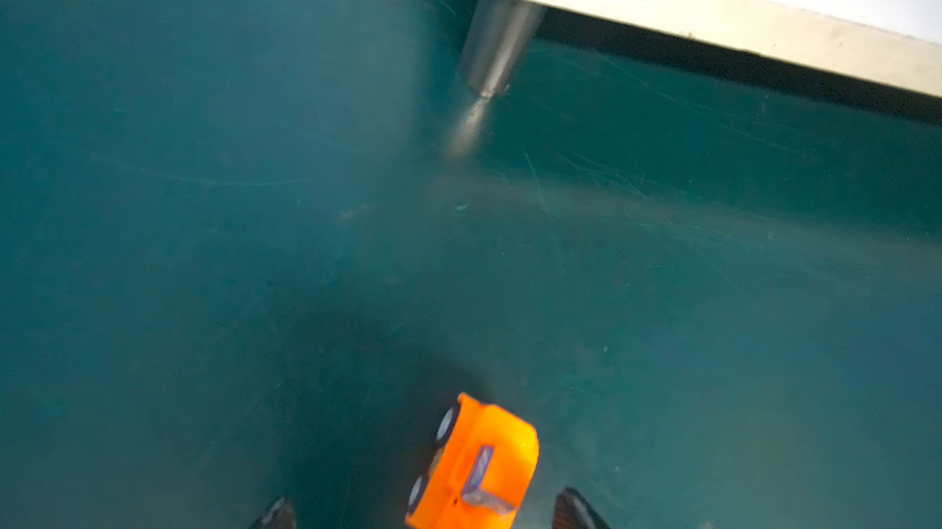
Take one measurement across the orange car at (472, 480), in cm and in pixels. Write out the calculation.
Physical size ~ 2.8 cm
Opposite edges: (431, 463), (521, 501)
Size in the image = sqrt((521 - 431)**2 + (501 - 463)**2) = 98 px
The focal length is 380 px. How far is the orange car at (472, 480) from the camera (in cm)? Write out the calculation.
Distance from the camera = focal length * physical size / size in the image = 380 * 2.8 / 98 = 10.9 cm
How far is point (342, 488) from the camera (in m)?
0.126
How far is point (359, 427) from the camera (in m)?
0.131
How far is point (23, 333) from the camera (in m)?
0.119
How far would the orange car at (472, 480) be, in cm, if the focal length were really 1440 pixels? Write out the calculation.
Distance from the camera = focal length * physical size / size in the image = 1440 * 2.8 / 98 = 41.1 cm
